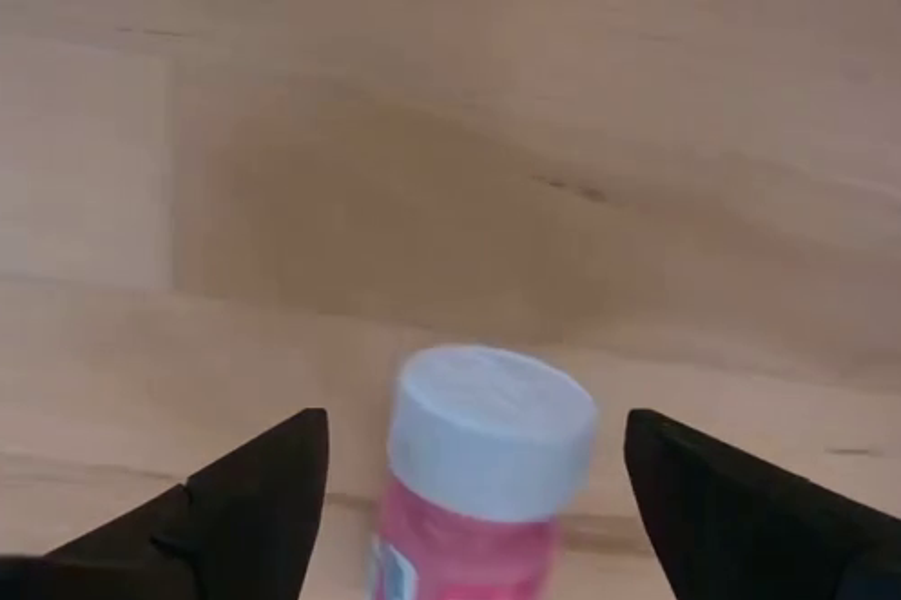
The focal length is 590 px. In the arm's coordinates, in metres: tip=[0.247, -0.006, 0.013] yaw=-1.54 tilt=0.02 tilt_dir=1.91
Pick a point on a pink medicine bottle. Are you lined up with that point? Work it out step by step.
Pink medicine bottle: at (479, 528)
Going straight down, the gripper lands at: (485, 429)
Offset right in the picture ≈ -0.003 m
Offset up in the picture ≈ -0.003 m
Picture right, in the arm's axes = (cos(yaw), sin(yaw)) = (cos(-1.54), sin(-1.54)) = (0.031, -1.000)
Picture up, in the arm's axes = (-sin(yaw), cos(yaw)) = (1.000, 0.031)
Move = offset right · picture right + offset up · picture up = -0.003 · (0.031, -1.000) + (-0.003) · (1.000, 0.031) = (-0.003, 0.003) m
Target = tip + move = (0.247, -0.006) + (-0.003, 0.003) = (0.244, -0.003) m
Length of the move = √((-0.003)² + 0.003²) = 0.004 m
Lined up (within 0.02 m)? 0.004 < 0.02, so yes
